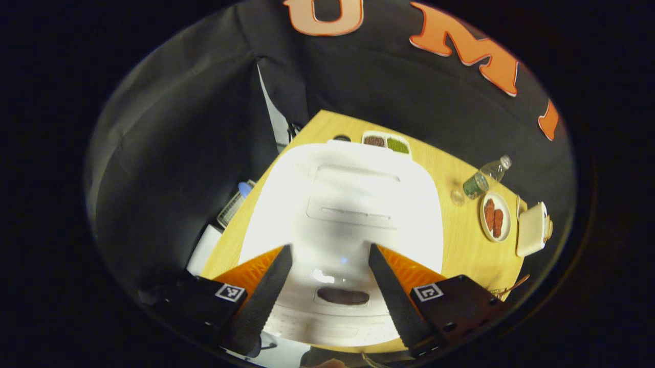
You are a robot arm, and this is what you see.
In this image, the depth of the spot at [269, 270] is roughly 10.6 cm.
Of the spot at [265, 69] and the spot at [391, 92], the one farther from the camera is the spot at [265, 69].
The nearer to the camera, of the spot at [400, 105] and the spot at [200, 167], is the spot at [400, 105].
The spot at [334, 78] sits 51.9 cm from the camera.
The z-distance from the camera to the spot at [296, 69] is 59.6 cm.
